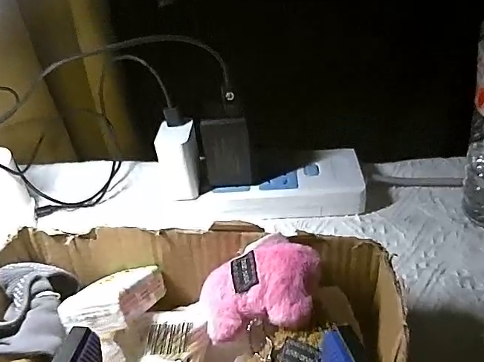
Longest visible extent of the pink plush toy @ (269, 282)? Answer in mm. About 73 mm.
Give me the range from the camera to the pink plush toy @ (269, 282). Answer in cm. 25.0 cm from the camera.
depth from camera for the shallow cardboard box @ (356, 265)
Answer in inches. The camera is 11.1 in from the shallow cardboard box @ (356, 265).
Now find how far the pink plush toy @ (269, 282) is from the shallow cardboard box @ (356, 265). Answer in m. roughly 0.068 m
